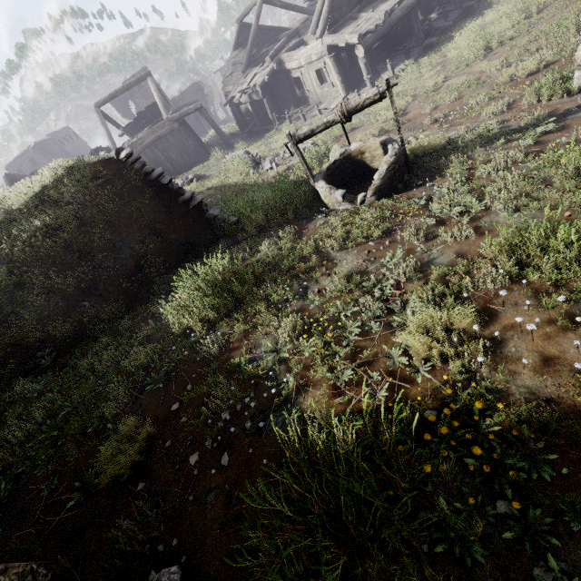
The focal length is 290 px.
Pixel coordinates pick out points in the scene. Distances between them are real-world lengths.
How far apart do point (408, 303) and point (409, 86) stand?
13766 mm

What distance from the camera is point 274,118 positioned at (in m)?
20.6

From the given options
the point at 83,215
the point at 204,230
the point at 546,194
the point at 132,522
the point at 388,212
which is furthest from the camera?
the point at 204,230

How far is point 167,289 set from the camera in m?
6.43

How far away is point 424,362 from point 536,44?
485 inches

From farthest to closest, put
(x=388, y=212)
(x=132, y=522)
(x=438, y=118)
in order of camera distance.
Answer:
1. (x=438, y=118)
2. (x=388, y=212)
3. (x=132, y=522)

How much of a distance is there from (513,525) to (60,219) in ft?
26.4

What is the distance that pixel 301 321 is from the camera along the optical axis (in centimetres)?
409

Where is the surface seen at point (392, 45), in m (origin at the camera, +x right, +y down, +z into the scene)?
(6.41, -15.34, 18.22)

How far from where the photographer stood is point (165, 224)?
688 centimetres

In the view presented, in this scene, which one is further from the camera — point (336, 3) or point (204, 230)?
point (336, 3)

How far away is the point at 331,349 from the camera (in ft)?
11.7

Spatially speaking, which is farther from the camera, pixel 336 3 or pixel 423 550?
pixel 336 3

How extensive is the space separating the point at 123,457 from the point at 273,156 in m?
12.5

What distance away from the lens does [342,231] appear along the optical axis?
5617mm

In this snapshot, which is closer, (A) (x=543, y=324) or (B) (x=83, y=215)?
(A) (x=543, y=324)

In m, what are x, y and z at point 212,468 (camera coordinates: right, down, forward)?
(-0.79, 1.83, 2.97)

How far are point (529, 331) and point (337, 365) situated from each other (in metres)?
1.86

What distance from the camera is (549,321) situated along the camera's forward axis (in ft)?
8.75

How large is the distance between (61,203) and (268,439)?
21.7 ft

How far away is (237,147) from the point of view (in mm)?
21828

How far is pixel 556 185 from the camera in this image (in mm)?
4176

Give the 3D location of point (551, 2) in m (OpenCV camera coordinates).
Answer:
(10.50, -11.60, 11.69)
